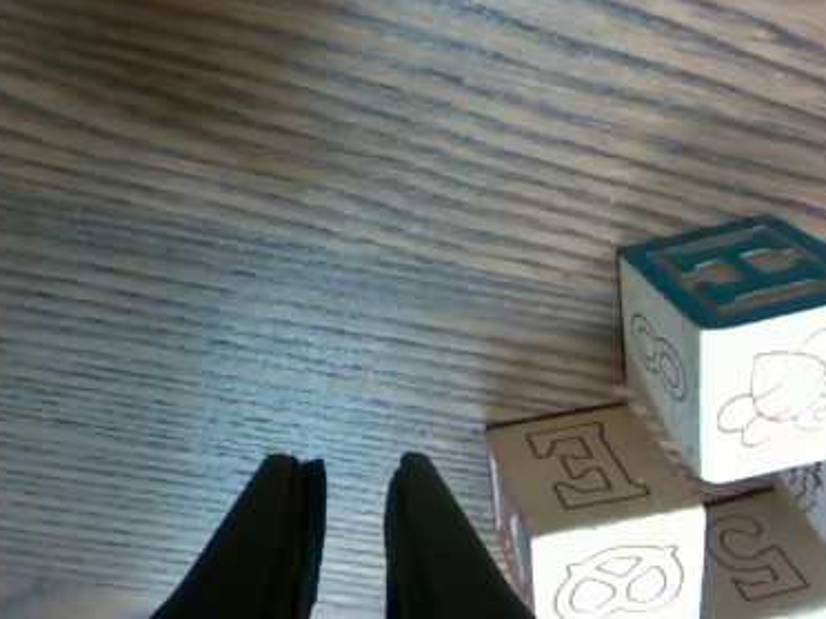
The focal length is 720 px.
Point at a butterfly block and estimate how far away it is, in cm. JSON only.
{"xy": [758, 313], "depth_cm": 10.7}
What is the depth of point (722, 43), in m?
0.120
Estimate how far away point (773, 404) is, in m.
0.112
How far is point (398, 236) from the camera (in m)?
0.130
